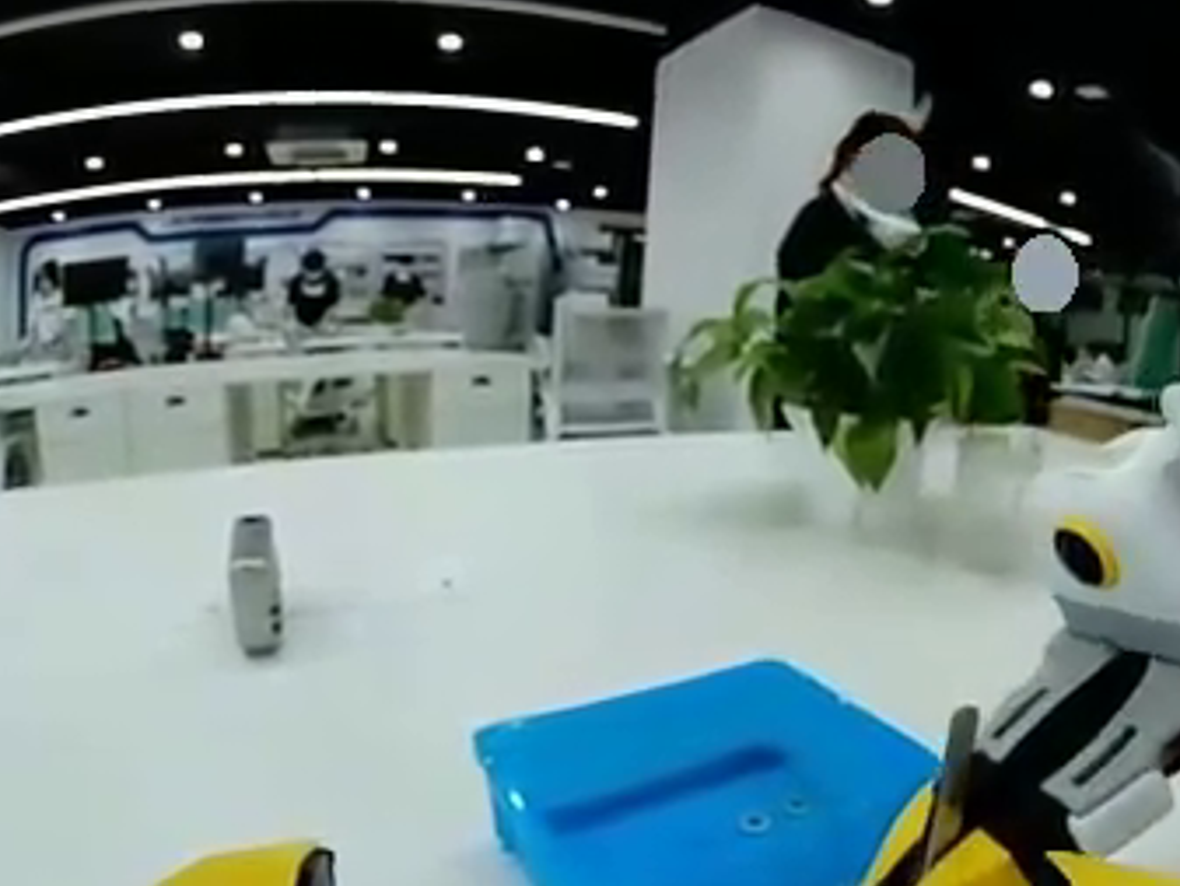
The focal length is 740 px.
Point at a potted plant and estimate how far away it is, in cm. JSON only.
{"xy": [905, 341], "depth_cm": 68.1}
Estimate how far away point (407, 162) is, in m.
4.424
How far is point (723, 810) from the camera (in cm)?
32.8
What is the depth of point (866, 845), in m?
0.280
